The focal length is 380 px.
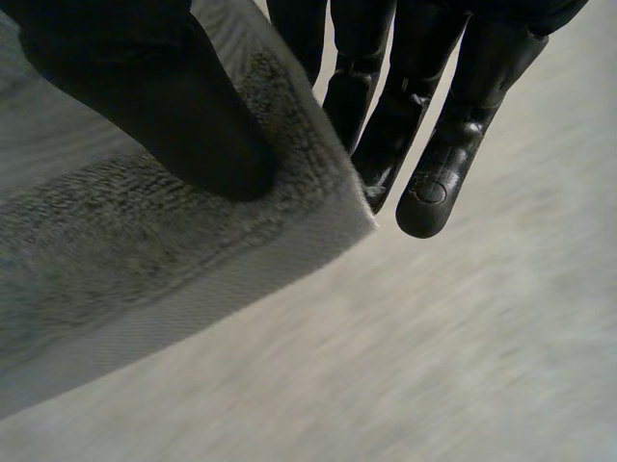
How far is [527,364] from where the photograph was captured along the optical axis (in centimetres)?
61.1

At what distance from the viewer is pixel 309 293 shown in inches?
21.92

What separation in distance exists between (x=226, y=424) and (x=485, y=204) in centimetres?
48.0

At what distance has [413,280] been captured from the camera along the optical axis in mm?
562

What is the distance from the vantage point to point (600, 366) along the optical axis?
63.9 cm

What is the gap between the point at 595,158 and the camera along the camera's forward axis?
539 millimetres

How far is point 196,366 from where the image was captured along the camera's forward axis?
0.502 meters

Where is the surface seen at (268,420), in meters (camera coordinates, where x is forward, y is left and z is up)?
(0.525, 0.051, -0.268)

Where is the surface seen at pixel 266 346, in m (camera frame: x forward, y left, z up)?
(0.532, 0.054, -0.166)

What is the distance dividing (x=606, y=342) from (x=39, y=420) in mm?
854

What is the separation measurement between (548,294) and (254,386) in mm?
483

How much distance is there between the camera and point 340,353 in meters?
0.556

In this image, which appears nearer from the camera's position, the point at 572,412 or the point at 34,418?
the point at 34,418

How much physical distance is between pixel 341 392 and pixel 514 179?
40.7cm

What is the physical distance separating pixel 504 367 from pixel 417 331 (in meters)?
0.167

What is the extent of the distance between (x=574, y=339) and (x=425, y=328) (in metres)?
0.275

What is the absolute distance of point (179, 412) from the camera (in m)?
0.492

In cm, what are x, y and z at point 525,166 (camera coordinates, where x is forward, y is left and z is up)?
(54.4, -31.8, 8.8)

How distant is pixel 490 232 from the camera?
1.858 feet
